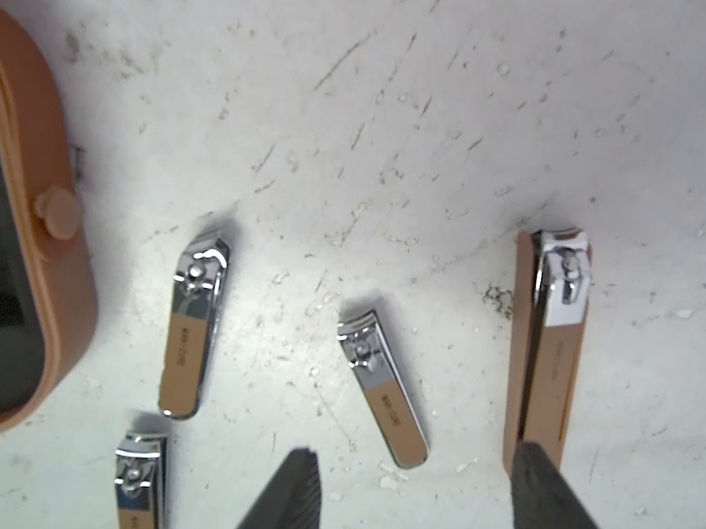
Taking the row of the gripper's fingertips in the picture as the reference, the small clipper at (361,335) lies above it.
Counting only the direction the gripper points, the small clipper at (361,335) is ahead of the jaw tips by 0.044 m.
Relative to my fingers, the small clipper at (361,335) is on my left.
